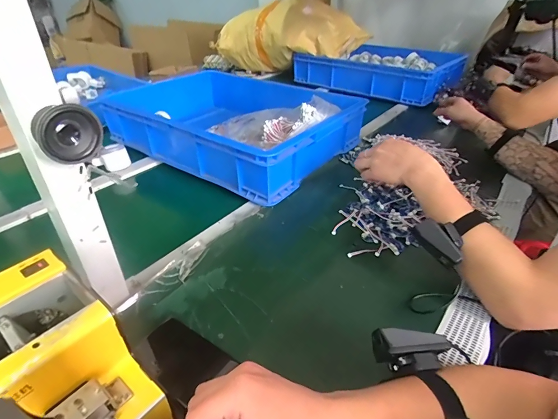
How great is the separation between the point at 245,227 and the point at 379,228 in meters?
0.245

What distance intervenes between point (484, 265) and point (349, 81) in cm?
103.3

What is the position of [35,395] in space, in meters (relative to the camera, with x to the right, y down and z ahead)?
(-0.186, 0.141, 0.251)

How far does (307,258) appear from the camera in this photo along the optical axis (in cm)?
54.0

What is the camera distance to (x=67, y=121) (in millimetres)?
306

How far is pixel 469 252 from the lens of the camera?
0.443m

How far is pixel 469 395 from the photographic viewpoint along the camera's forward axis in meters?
0.292

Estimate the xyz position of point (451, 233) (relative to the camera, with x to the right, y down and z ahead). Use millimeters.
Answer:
(234, 33, 447)

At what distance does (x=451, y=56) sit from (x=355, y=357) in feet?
4.485

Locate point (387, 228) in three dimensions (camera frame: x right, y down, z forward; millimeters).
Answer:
(199, 35, 606)

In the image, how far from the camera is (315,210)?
0.654 meters

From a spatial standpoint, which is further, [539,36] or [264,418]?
[539,36]

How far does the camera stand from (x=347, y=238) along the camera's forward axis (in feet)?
1.939

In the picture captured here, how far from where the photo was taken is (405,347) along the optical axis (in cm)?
31.2

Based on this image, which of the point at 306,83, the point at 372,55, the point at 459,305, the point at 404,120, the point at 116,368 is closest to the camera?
the point at 116,368

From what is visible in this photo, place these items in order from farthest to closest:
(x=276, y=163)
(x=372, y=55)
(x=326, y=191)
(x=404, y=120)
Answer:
(x=372, y=55), (x=404, y=120), (x=326, y=191), (x=276, y=163)

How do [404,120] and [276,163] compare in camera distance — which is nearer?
[276,163]

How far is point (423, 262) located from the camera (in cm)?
54.8

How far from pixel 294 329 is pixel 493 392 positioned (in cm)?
22.2

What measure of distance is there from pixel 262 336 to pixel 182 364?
0.819 ft

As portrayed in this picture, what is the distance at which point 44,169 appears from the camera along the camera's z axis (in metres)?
0.325

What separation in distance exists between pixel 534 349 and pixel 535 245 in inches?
28.40

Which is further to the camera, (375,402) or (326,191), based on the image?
(326,191)
